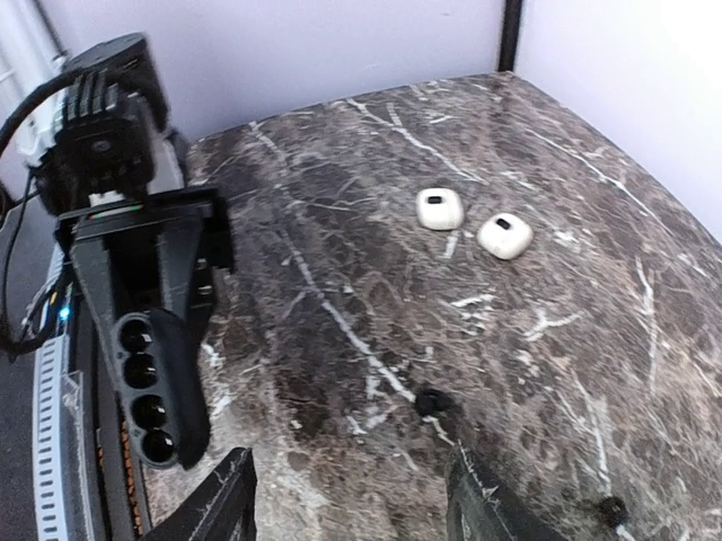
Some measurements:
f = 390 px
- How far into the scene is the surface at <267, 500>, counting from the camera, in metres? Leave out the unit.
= 0.242
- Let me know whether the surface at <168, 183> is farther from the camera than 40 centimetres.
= No
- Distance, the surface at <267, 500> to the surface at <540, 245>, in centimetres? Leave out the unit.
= 34.9
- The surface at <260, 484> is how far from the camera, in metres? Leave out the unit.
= 0.250
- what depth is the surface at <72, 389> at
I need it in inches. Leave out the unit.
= 11.6
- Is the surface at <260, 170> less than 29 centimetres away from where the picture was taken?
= No
